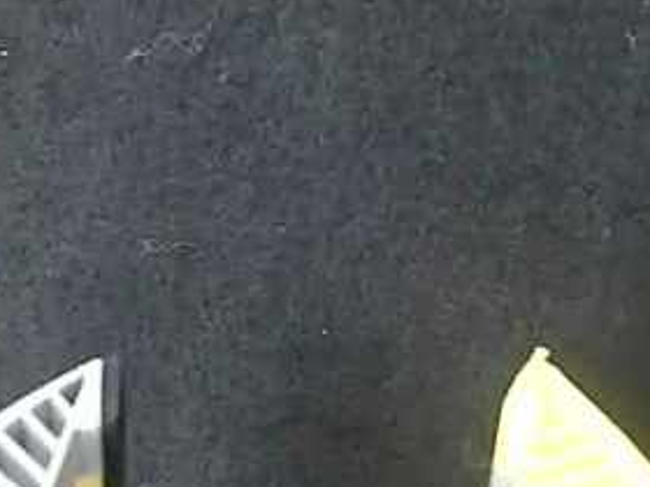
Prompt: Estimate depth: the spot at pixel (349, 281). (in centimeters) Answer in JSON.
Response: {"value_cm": 17.9}

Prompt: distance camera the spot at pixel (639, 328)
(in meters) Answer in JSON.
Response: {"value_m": 0.183}

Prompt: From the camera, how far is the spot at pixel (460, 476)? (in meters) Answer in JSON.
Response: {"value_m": 0.174}

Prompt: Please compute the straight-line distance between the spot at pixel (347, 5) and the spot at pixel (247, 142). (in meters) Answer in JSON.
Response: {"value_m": 0.031}

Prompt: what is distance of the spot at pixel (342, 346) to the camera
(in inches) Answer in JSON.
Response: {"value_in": 7.0}

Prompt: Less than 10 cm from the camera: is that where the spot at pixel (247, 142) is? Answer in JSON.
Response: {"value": false}

